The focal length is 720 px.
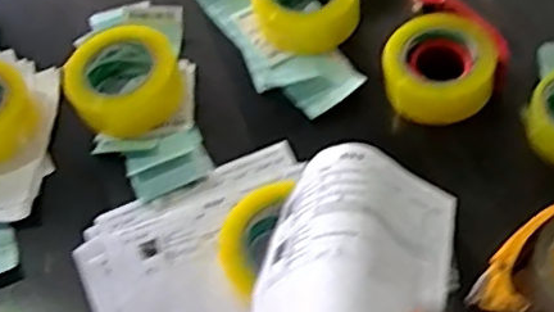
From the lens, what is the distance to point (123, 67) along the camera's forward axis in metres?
0.90

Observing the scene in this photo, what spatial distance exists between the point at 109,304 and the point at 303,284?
25.1cm

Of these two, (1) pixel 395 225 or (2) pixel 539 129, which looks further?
(2) pixel 539 129

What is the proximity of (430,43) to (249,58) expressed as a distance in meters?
0.22

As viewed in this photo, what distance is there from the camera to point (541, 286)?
667 millimetres

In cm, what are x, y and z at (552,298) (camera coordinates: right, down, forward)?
(25.7, 13.3, 66.3)

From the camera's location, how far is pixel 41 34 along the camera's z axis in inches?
41.01

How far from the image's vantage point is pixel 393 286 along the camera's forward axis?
0.57m

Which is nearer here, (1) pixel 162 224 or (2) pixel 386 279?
(2) pixel 386 279

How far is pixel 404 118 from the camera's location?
842 mm

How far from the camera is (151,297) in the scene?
2.375ft

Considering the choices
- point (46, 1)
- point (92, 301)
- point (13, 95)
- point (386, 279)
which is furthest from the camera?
point (46, 1)

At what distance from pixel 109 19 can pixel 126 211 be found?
294mm

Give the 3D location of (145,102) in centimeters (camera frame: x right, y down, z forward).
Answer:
(-14.8, -6.1, 82.9)

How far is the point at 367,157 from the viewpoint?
0.61 metres

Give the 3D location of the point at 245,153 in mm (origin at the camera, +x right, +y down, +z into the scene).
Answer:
(-35, -3, 825)

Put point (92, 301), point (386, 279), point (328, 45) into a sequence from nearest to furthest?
point (386, 279)
point (92, 301)
point (328, 45)

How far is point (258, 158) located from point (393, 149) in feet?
0.54

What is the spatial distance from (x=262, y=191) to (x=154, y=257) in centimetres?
13.2

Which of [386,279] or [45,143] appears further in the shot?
[45,143]

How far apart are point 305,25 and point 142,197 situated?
0.943 ft

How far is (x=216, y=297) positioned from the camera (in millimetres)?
720

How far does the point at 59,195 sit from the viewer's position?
814mm
